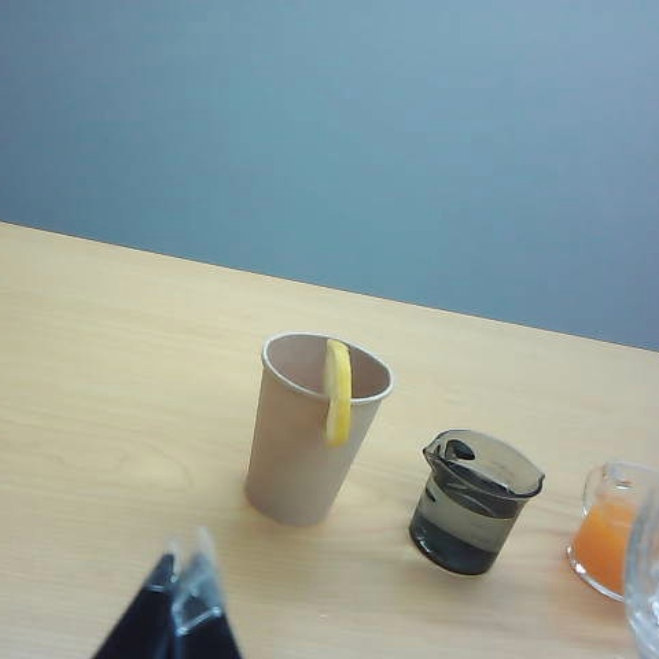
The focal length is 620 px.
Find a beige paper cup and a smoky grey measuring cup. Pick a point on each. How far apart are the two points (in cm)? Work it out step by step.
Beige paper cup: at (310, 430), depth ≈ 31.8 cm
Smoky grey measuring cup: at (472, 501), depth ≈ 33.3 cm
Difference across the image ≈ 9.6 cm
Depth difference = 33.3 - 31.8 = 1.5 cm
Straight-line distance = √(difference across the image² + depth difference²) = √(9.6² + 1.5²) = 9.7 cm
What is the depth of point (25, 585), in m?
0.287
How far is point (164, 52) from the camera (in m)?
0.681
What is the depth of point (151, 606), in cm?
8.4
